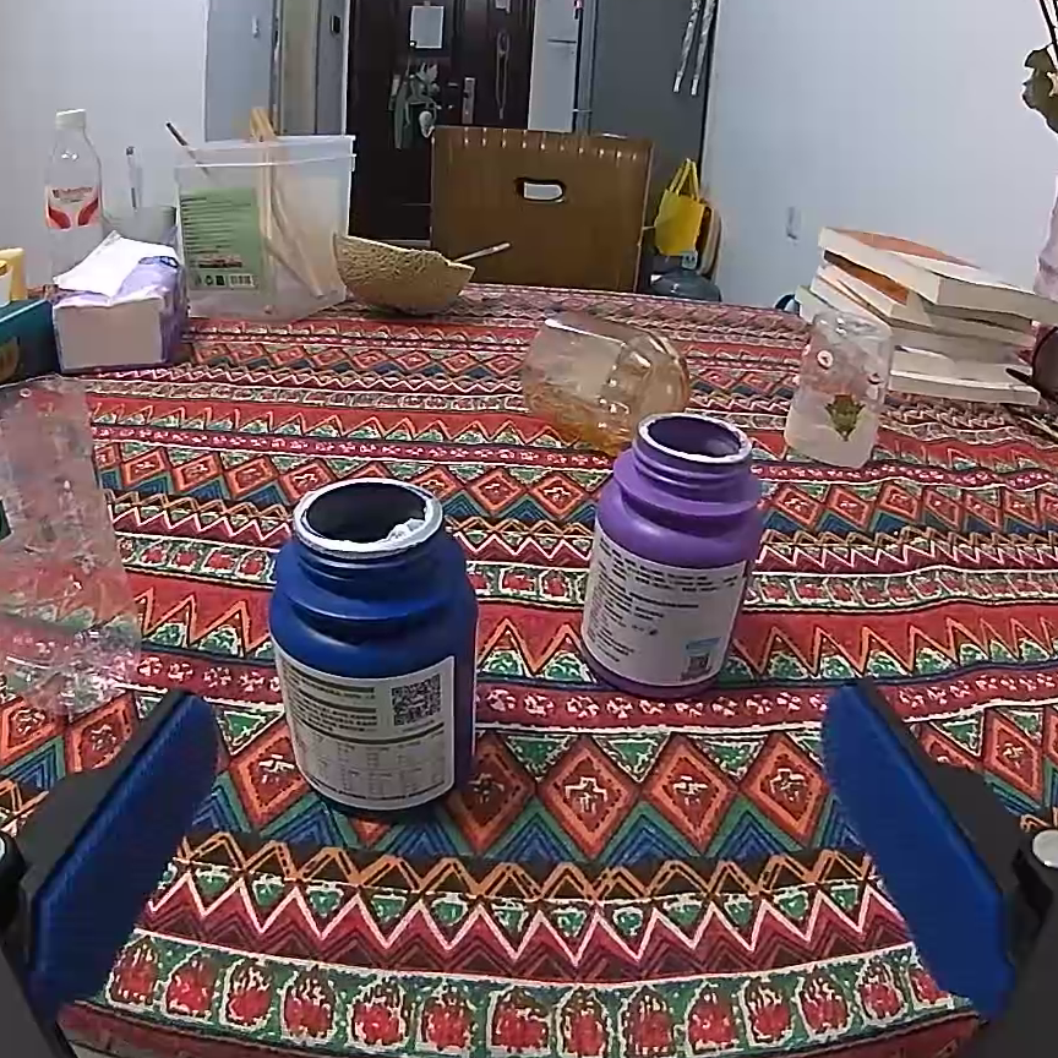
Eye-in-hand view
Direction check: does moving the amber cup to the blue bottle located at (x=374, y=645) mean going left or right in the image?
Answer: left
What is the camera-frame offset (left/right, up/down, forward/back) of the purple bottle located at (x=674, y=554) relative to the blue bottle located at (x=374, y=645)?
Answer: 3.6 inches to the right / 0.7 inches up / 2.2 inches forward
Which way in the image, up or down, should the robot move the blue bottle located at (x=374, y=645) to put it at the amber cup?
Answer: up
